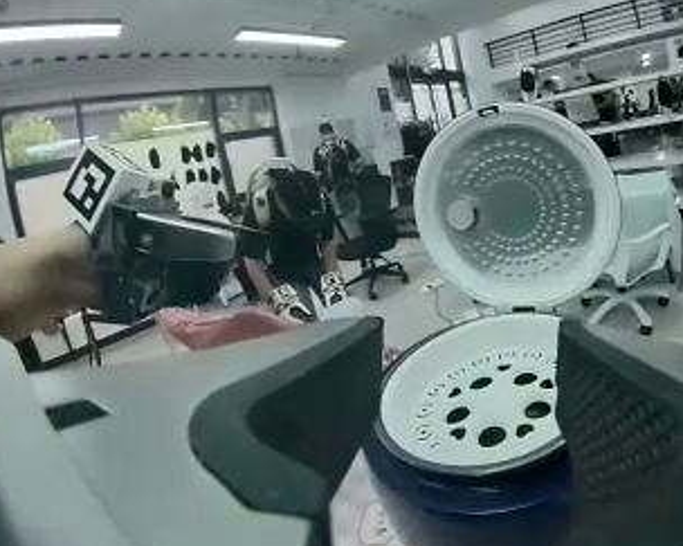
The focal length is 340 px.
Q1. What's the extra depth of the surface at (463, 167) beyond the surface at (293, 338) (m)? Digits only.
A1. 0.31

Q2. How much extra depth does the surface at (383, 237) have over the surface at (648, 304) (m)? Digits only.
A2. 1.90

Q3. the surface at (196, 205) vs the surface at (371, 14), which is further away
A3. surface at (196, 205)

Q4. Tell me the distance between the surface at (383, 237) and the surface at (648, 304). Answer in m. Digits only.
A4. 2.40

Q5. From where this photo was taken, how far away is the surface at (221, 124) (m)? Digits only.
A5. 4.37

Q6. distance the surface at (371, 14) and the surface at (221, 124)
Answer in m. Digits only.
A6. 2.42

